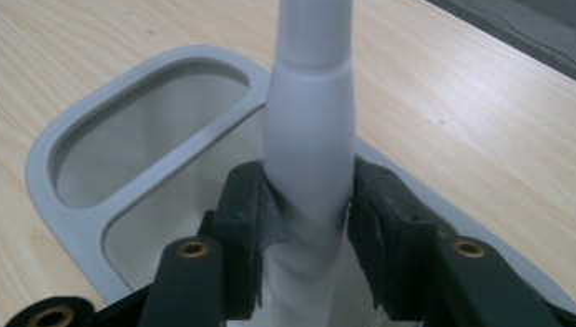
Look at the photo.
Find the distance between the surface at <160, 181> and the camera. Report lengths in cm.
9.9 cm
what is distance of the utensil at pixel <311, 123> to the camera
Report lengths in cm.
7.8 cm
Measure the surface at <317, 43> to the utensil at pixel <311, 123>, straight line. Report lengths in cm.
1.6 cm
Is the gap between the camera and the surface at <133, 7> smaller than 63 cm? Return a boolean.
True
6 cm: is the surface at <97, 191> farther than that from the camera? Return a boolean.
True
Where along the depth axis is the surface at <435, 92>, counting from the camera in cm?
27.1 cm
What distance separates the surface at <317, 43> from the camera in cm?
7.1 cm
